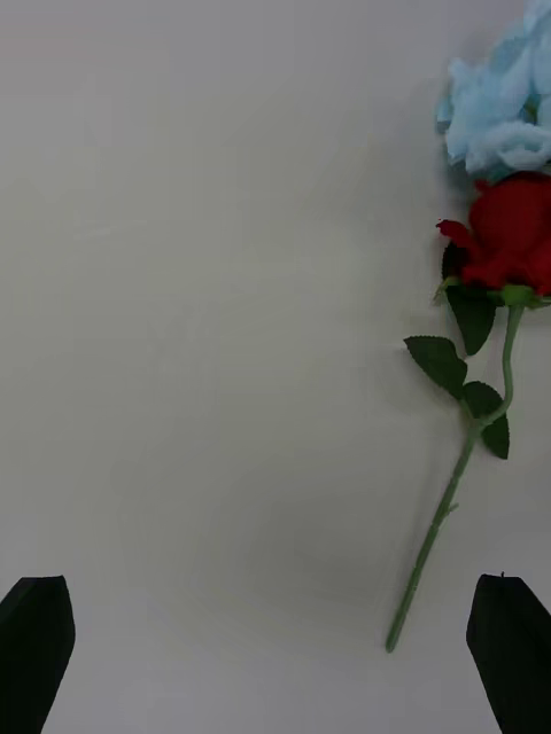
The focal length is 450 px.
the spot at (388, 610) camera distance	0.301 metres
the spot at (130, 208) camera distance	0.250 metres
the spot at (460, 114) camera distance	0.230 metres
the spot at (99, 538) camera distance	0.271 metres
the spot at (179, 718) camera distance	0.293 metres
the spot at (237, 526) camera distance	0.280 metres
